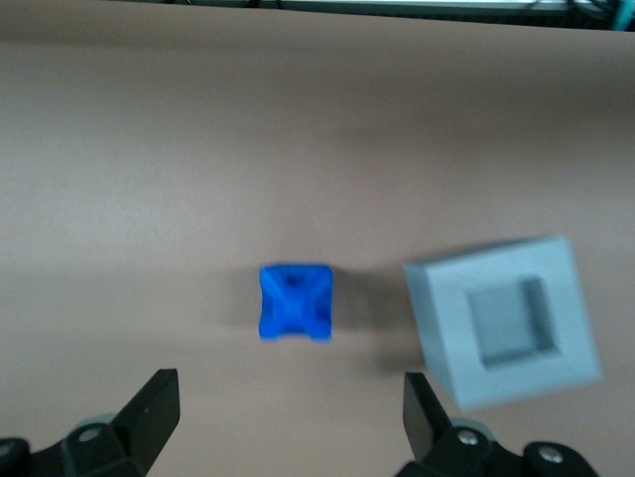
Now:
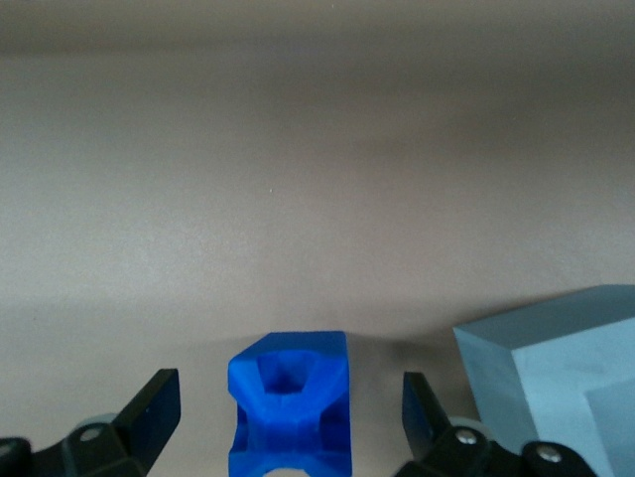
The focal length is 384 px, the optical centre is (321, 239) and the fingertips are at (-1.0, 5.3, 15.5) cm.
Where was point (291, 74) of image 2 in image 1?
[297, 74]
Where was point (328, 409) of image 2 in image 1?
[319, 296]
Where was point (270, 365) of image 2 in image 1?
[284, 274]
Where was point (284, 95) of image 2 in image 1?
[291, 91]
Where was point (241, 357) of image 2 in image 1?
[267, 265]
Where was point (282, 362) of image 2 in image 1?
[290, 273]
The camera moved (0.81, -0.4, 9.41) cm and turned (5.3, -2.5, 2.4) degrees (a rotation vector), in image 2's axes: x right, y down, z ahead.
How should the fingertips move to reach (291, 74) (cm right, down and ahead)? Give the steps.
Same point in image 1: (297, 74)
Lens distortion: small
Corrected for the turn = (297, 74) rotated by (-5.3, 2.5, -2.4) degrees = (308, 116)
Shift in y = 116 − 74 = 42 px
Pixels from centre = 116 − 239 = -123 px
Depth = (focal length × move down − pixels from centre × move ahead) ÷ shift = (384 × (-0.4) − (-123) × 9.41) ÷ 42 = (-153.6 − (-1157.43)) ÷ 42 = 1003.83 ÷ 42 = 23.9 cm
Right of the camera = (x − centre x) × depth ÷ focal length = (291 − 321) × 23.9 ÷ 384 = -1.9 cm
Down from the camera = (y − centre y) × depth ÷ focal length = (74 − 239) × 23.9 ÷ 384 = -10.3 cm
Offset = (right, down, depth) − fingertips = (-1.9, -10.3, 23.9) − (-1.0, 5.3, 15.5) = (-0.9, -15.6, 8.4) cm
Would the fingertips close on that exact spot? no
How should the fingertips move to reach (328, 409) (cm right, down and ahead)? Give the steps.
Same point in image 1: (319, 296)
Lens distortion: small
Corrected for the turn = (319, 296) rotated by (-5.3, 2.5, -2.4) degrees = (339, 333)
Shift in y = 333 − 409 = -76 px
Pixels from centre = 333 − 239 = 94 px
Depth = (focal length × move down − pixels from centre × move ahead) ÷ shift = (384 × (-0.4) − 94 × 9.41) ÷ (-76) = (-153.6 − 884.54) ÷ (-76) = -1038.14 ÷ (-76) = 13.7 cm
Right of the camera = (x − centre x) × depth ÷ focal length = (328 − 321) × 13.7 ÷ 384 = 0.2 cm
Down from the camera = (y − centre y) × depth ÷ focal length = (409 − 239) × 13.7 ÷ 384 = 6.1 cm
Offset = (right, down, depth) − fingertips = (0.2, 6.1, 13.7) − (-1.0, 5.3, 15.5) = (1.2, 0.8, -1.8) cm
Would the fingertips close on that exact spot? yes
